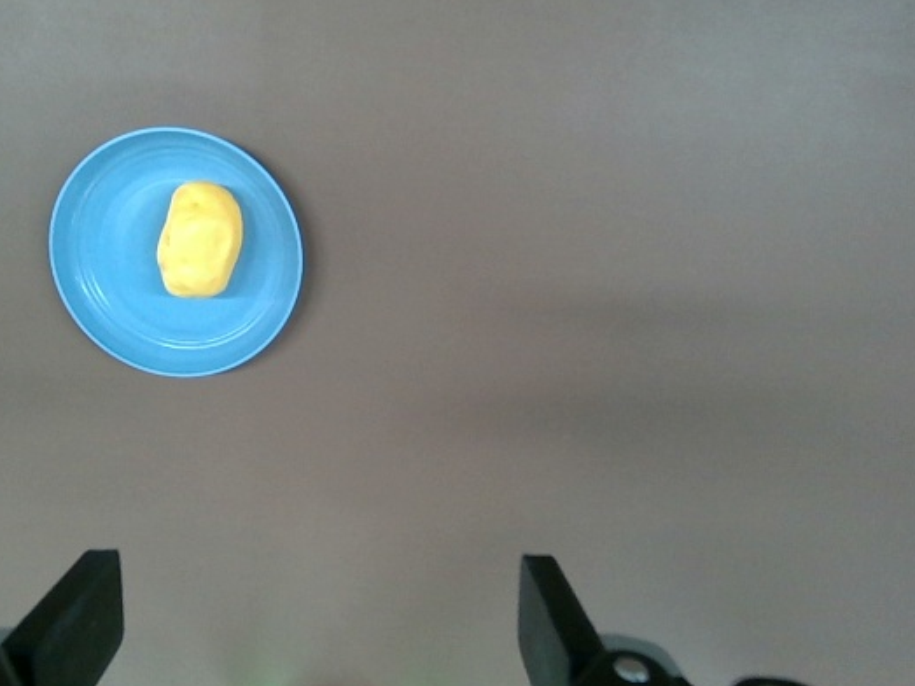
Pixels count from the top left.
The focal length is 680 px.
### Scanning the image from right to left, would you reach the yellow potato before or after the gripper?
after

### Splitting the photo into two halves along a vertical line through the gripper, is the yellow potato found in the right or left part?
left

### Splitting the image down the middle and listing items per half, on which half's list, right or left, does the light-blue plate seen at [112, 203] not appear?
right

